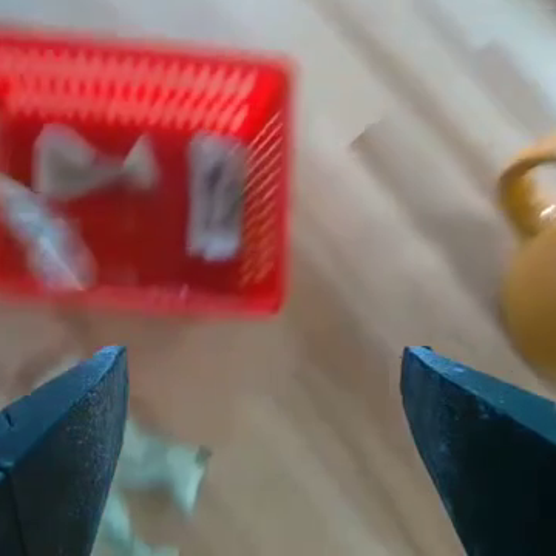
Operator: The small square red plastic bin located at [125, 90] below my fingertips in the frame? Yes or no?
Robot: No
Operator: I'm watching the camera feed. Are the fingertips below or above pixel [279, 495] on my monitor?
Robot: Above
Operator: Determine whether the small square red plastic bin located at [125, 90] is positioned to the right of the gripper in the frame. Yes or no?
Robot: No
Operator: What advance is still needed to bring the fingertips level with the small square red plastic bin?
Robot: 159 mm
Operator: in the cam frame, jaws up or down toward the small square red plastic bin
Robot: Up
